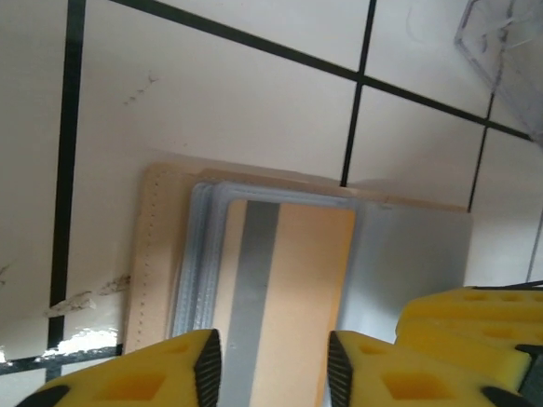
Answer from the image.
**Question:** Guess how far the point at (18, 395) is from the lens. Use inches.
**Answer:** Approx. 3.8 in.

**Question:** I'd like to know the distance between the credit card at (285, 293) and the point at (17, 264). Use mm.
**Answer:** Approx. 80 mm.

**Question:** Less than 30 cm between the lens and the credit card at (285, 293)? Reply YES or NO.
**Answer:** YES.

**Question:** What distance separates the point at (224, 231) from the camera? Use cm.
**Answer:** Approx. 11.3 cm.

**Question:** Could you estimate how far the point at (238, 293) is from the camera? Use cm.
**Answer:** Approx. 11.9 cm.

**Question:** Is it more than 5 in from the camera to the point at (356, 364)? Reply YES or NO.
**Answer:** NO.

